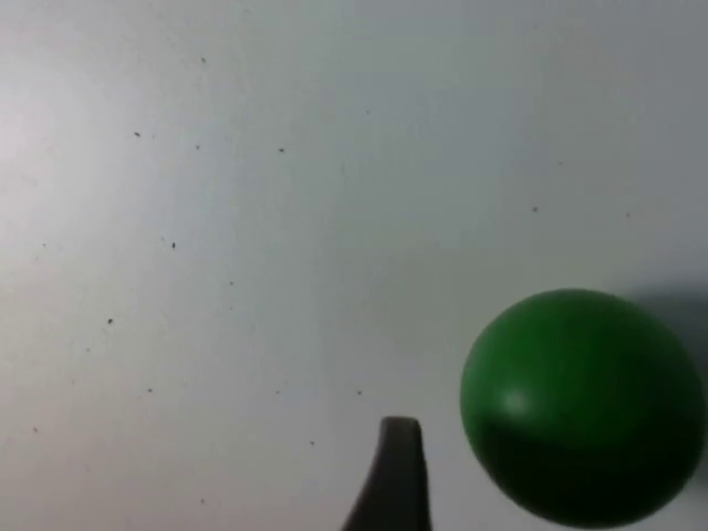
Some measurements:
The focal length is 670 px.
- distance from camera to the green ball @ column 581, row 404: 4.3in
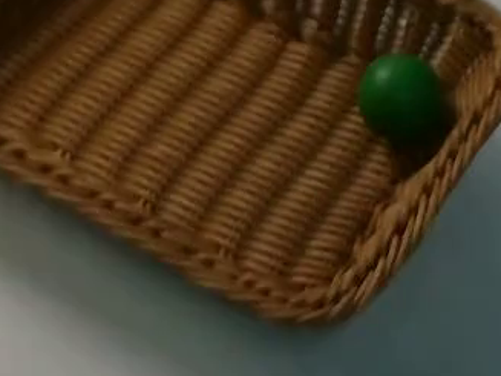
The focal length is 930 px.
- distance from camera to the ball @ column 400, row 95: 17.8in
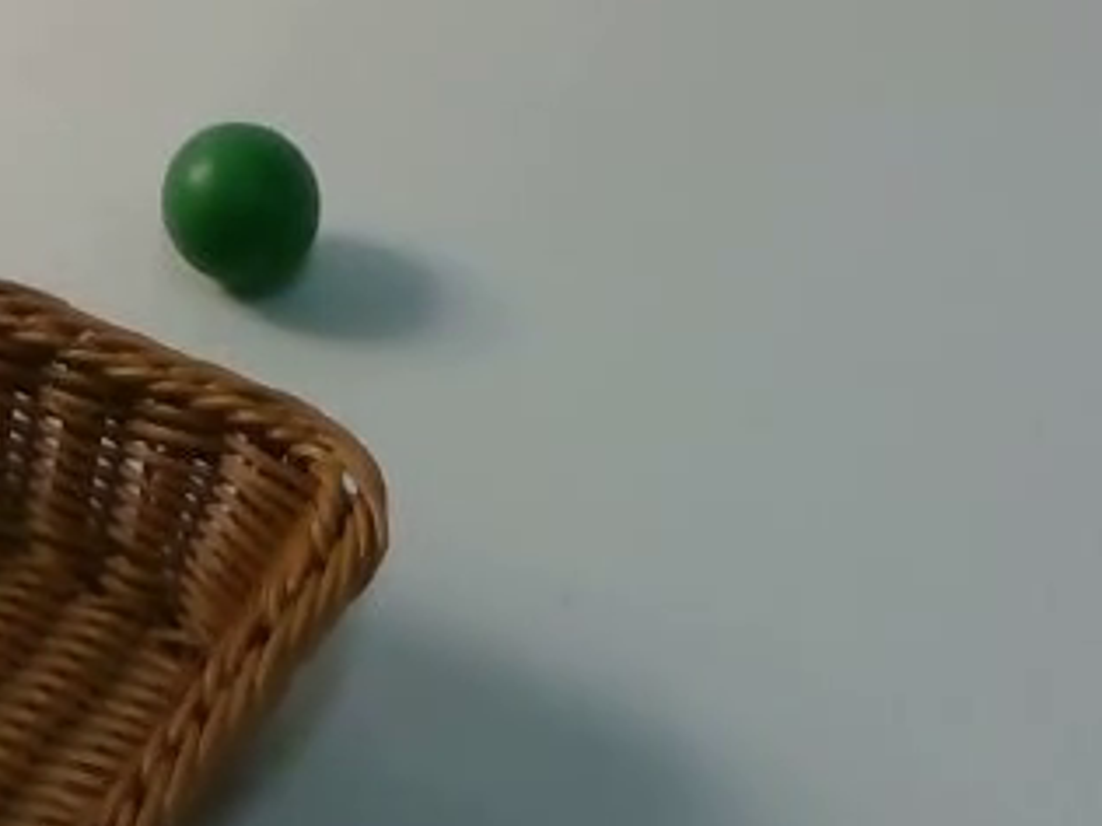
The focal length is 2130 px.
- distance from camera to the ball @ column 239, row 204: 22.4in
